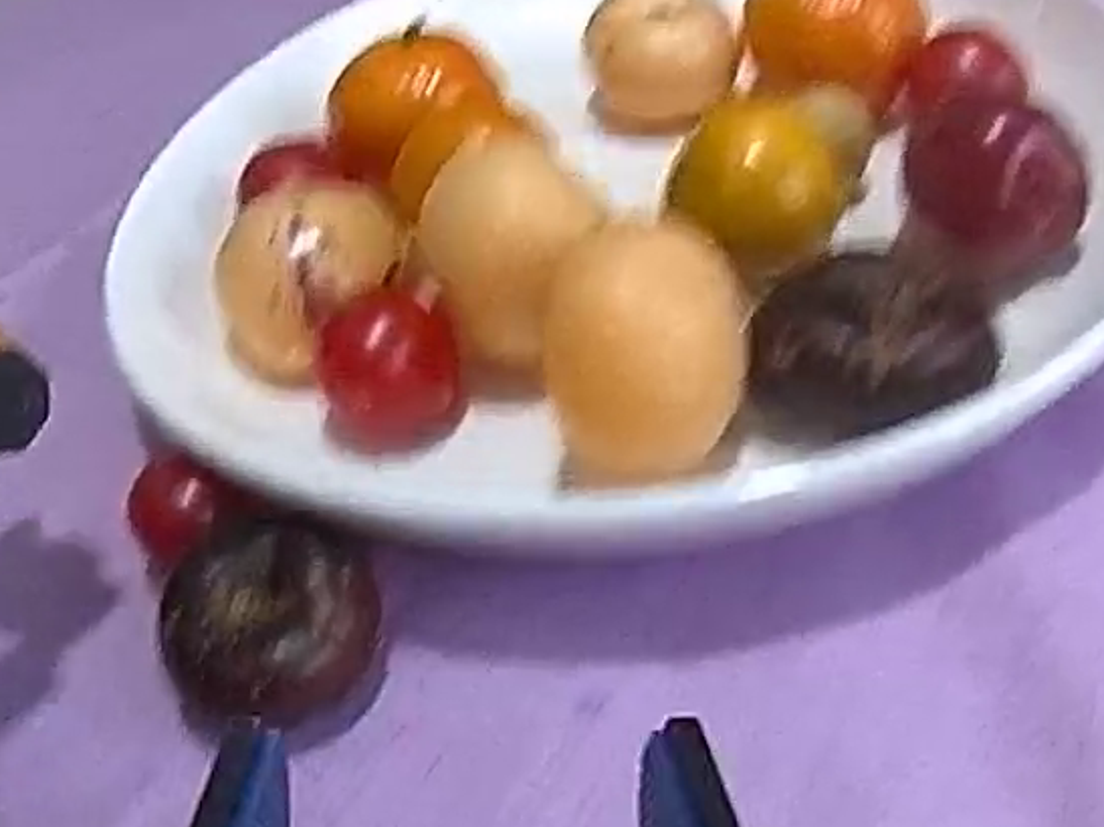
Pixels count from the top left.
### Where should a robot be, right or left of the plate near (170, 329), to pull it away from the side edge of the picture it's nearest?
right

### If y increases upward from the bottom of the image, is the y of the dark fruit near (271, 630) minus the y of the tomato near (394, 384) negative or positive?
negative

